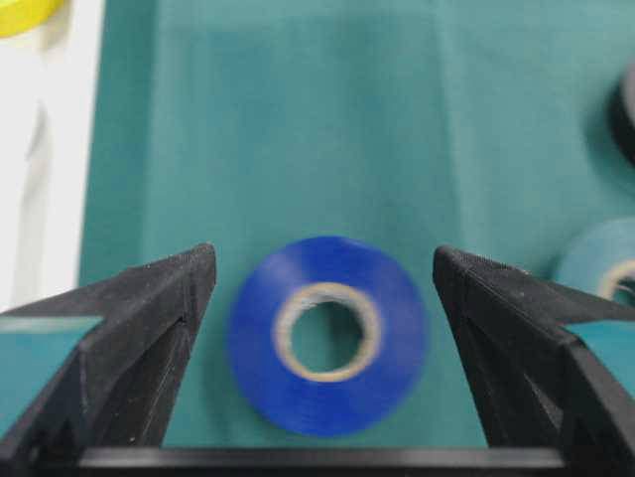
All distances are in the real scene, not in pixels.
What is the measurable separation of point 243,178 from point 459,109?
0.340 feet

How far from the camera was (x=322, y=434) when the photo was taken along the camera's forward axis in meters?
0.22

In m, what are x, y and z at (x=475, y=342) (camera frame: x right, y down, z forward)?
(0.037, 0.024, 0.139)

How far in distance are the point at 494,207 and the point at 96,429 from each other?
199mm

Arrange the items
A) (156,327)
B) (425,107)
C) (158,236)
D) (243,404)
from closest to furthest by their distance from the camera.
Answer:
(156,327)
(243,404)
(158,236)
(425,107)

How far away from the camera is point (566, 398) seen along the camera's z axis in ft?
0.31

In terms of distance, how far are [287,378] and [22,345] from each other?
144 millimetres

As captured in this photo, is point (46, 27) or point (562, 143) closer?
point (562, 143)

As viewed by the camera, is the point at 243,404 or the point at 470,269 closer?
the point at 470,269

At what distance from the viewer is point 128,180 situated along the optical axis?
27.7 cm

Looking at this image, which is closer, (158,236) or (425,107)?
(158,236)

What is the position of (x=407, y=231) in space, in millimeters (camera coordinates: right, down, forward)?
(42, -2, 268)

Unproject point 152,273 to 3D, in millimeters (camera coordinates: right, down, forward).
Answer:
(-33, 8, 134)

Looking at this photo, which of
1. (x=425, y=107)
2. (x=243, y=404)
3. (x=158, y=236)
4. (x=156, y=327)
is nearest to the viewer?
(x=156, y=327)

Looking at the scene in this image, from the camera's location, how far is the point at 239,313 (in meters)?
0.24

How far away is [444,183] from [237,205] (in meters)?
0.09

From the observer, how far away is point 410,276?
26.1 centimetres

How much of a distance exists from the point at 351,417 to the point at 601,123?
17.6 centimetres

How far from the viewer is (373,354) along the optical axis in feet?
0.76

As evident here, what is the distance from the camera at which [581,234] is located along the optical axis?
0.27 meters

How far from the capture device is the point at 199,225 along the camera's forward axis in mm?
270

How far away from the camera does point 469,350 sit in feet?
0.46

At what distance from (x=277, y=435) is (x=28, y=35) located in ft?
0.72
